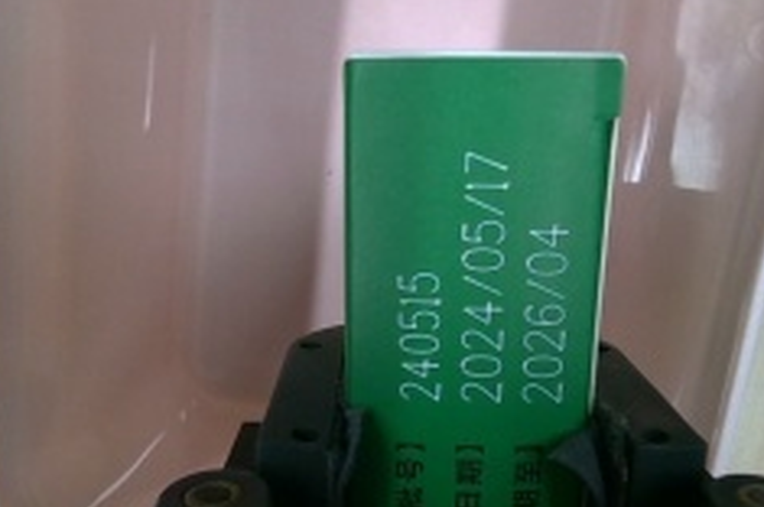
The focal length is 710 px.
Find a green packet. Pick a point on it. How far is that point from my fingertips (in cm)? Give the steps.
Where the fingertips would meet: at (450, 391), depth ≈ 11.2 cm
Green packet: at (479, 131), depth ≈ 7.6 cm
Ahead = object depth − fingertip depth = 7.6 − 11.2 = -3.6 cm
Right of the fingertips ≈ 0.0 cm
Down from the fingertips ≈ -3.0 cm
Total distance = √(ahead² + right² + down²) = √((-3.6)² + 0.0² + (-3.0)²) = 4.7 cm
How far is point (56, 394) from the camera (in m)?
0.18
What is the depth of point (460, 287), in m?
0.08
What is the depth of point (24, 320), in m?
0.16
